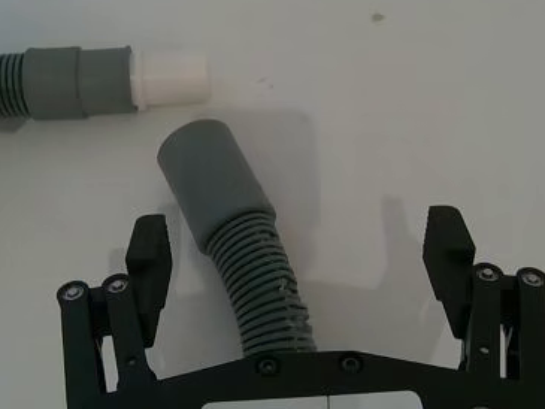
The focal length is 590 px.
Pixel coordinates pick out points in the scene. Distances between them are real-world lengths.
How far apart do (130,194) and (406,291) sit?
94mm

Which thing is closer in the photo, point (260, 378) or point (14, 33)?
point (260, 378)

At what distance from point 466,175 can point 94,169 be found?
4.95 inches

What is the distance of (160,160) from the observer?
185mm

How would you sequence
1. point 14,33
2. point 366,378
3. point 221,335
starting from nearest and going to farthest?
point 366,378
point 221,335
point 14,33

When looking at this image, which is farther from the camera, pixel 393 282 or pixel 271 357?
pixel 393 282

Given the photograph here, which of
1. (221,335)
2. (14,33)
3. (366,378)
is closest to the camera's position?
(366,378)

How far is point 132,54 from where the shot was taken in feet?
0.65

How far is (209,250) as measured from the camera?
6.45 inches

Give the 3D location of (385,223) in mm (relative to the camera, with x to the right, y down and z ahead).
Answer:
(37, 6, 190)

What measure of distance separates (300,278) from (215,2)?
11.7 cm

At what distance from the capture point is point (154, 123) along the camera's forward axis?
0.21 m

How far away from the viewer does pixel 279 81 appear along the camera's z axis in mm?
213

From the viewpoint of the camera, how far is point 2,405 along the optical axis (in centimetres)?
16.8

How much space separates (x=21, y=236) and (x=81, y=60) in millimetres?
61

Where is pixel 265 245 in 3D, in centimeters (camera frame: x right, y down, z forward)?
(-0.2, 1.1, 15.4)

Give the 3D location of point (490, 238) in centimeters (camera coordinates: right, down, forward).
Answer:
(7.0, 1.1, 18.8)

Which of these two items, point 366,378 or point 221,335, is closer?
point 366,378

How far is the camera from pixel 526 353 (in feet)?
0.43

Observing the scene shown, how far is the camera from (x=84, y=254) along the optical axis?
186 millimetres

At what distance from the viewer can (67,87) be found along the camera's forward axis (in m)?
0.19

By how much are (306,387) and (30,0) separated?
194mm

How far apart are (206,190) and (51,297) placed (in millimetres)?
60
